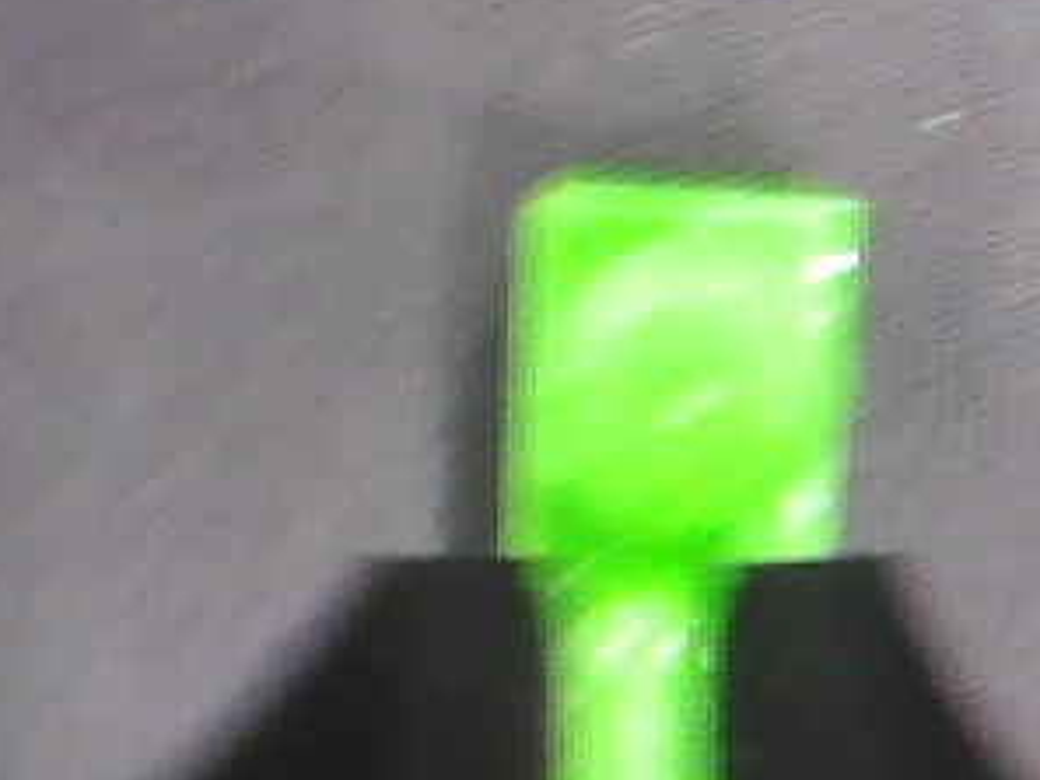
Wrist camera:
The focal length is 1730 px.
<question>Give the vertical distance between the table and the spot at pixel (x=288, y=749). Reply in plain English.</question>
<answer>The spot at pixel (x=288, y=749) is 11.3 cm above the table.</answer>
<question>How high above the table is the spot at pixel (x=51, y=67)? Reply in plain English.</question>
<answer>Relative to the table, the height of the spot at pixel (x=51, y=67) is 0.0 cm.</answer>
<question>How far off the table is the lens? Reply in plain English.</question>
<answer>The camera is 20.3 cm above the table.</answer>
